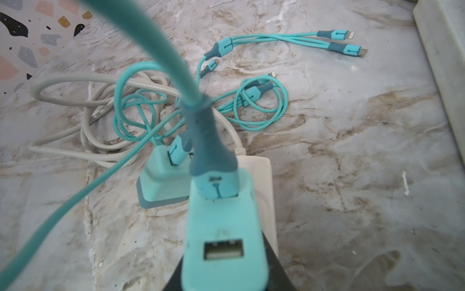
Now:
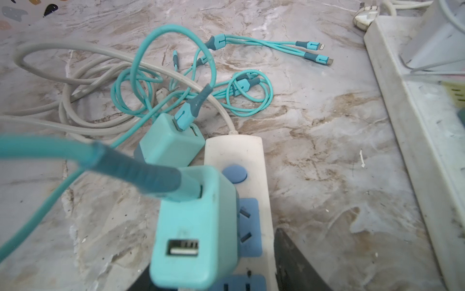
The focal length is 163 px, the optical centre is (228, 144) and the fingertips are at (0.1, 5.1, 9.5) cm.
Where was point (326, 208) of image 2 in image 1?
[352, 250]
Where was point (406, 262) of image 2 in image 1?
out of view
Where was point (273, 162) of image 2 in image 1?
[287, 187]
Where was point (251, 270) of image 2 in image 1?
out of view
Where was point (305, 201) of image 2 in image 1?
[325, 239]
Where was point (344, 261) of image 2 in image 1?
out of view
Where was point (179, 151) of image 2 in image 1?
[175, 186]
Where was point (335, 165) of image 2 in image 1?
[367, 192]
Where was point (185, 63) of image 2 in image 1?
[193, 72]
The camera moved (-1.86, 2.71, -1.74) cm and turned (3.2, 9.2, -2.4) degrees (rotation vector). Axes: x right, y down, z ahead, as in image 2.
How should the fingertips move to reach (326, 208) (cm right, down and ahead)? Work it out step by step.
Match in image 1: (352, 250)
Lens distortion: small
With the camera's turn undone = (352, 250) rotated by (-3.2, -9.2, 2.4) degrees = (314, 256)
Parallax in y = 256 - 208 = 48 px
Pixels from centre = 256 - 144 = 112 px
Depth = (focal length × move down - pixels from centre × move ahead) / parallax = (163 × 2.71 - 112 × (-1.74)) / 48 = (441.73 - (-194.88)) / 48 = 636.61 / 48 = 13.3 cm
Right of the camera ≈ 7.9 cm
Down from the camera ≈ 4.9 cm
Offset = (right, down, depth) - fingertips = (7.9, 4.9, 13.3) - (0.1, 5.1, 9.5) = (7.8, -0.2, 3.8) cm
Would closing now pinch that exact spot? no
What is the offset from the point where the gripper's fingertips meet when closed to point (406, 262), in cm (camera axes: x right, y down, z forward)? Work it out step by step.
Match in image 1: out of view, so can't triangulate
Depth by eye ≈ 11.8 cm
Right of the camera ≈ 12.9 cm
Down from the camera ≈ 8.0 cm
Offset = (right, down, depth) - fingertips = (12.9, 8.0, 11.8) - (0.1, 5.1, 9.5) = (12.8, 2.9, 2.3) cm
Would closing now pinch that exact spot? no
